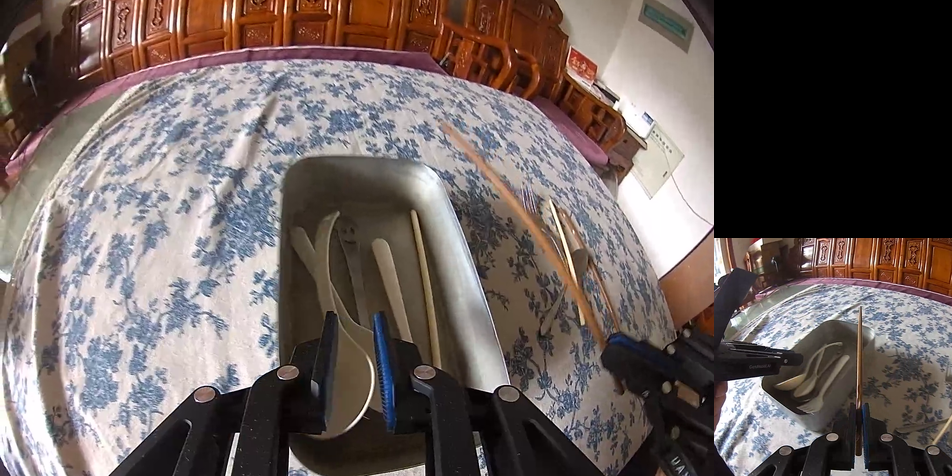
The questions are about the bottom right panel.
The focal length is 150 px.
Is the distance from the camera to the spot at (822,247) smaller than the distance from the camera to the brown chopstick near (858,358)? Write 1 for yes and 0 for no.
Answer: 0
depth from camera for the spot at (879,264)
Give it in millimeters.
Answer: around 1098 millimeters
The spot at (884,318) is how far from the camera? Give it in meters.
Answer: around 0.414 meters
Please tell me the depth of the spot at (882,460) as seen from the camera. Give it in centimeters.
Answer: around 5.9 centimeters
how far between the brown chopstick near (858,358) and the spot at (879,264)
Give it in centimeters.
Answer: around 130.4 centimeters
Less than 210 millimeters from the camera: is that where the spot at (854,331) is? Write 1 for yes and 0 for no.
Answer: 0
